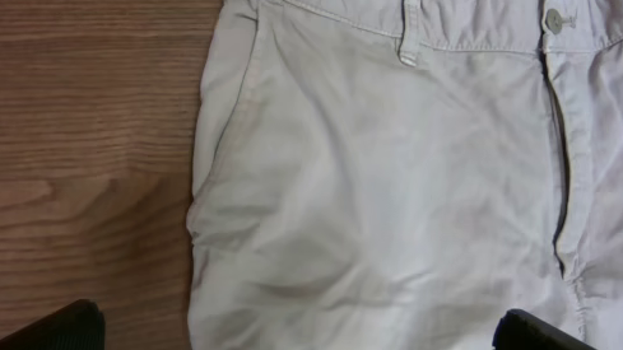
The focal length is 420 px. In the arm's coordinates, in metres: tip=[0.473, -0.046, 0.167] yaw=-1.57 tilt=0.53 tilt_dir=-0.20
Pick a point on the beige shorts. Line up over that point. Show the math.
Beige shorts: pixel (451, 158)
Spot straight below the gripper: (268, 246)
Error right in the picture ≈ 0.124 m
Error up in the picture ≈ 0.059 m
Picture right, in the arm's axes = (cos(yaw), sin(yaw)) = (cos(-1.57), sin(-1.57)) = (0.001, -1.000)
Picture up, in the arm's axes = (-sin(yaw), cos(yaw)) = (1.000, 0.001)
Move = error right * picture right + error up * picture up = 0.124 * (0.001, -1.000) + 0.059 * (1.000, 0.001) = (0.059, -0.124) m
Goal = tip + move = (0.473, -0.046) + (0.059, -0.124) = (0.532, -0.170) m
Length of the move = sqrt(0.059^2 + (-0.124)^2) = 0.137 m
Lined up already (within 0.02 m)? 0.137 >= 0.02, so no
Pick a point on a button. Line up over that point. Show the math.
Button: pixel (553, 22)
Spot straight below the gripper: (268, 246)
Error right in the picture ≈ 0.201 m
Error up in the picture ≈ 0.160 m
Picture right, in the arm's axes = (cos(yaw), sin(yaw)) = (cos(-1.57), sin(-1.57)) = (0.001, -1.000)
Picture up, in the arm's axes = (-sin(yaw), cos(yaw)) = (1.000, 0.001)
Move = error right * picture right + error up * picture up = 0.201 * (0.001, -1.000) + 0.160 * (1.000, 0.001) = (0.160, -0.201) m
Goal = tip + move = (0.473, -0.046) + (0.160, -0.201) = (0.633, -0.247) m
Length of the move = sqrt(0.160^2 + (-0.201)^2) = 0.257 m
Lined up already (within 0.02 m)? 0.257 >= 0.02, so no
